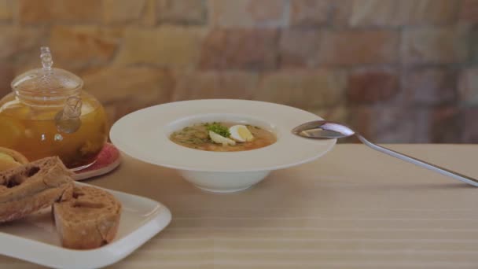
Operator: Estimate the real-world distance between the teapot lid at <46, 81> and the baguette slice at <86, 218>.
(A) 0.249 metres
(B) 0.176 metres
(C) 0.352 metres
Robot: A
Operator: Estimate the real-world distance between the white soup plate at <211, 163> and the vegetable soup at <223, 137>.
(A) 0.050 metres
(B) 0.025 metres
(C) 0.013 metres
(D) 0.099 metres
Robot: D
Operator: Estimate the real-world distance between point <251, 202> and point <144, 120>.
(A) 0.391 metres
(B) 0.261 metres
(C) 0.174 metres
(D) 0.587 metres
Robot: C
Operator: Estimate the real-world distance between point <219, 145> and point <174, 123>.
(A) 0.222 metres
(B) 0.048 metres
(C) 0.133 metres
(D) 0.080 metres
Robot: D
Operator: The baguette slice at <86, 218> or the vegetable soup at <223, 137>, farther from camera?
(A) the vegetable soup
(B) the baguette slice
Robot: A
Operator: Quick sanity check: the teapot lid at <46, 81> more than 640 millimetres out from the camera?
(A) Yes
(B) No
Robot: A
